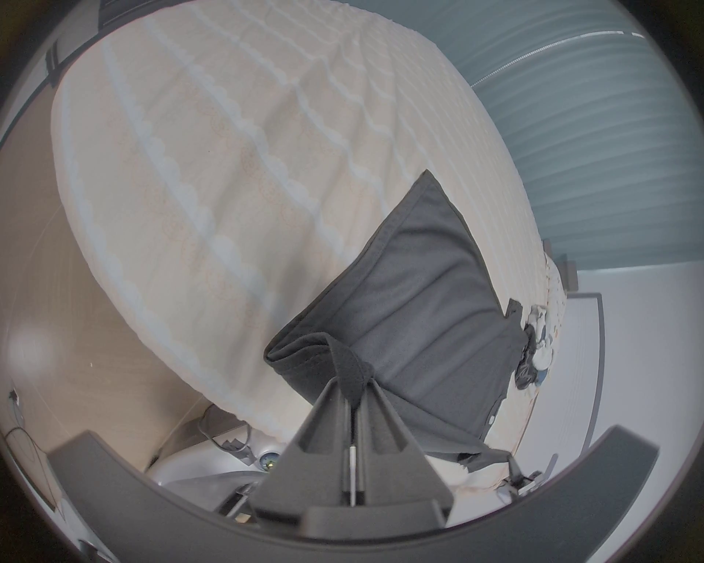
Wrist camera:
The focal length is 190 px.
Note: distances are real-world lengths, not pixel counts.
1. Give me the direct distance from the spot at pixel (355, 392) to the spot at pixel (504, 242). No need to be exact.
around 570 millimeters
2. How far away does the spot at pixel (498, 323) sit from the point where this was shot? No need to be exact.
around 351 millimeters
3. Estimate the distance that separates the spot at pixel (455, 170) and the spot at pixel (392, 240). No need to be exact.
around 262 millimeters
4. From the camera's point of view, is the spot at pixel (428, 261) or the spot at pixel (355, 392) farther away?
the spot at pixel (428, 261)
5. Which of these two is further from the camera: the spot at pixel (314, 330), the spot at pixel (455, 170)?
the spot at pixel (455, 170)
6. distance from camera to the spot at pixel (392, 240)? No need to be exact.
around 199 millimeters
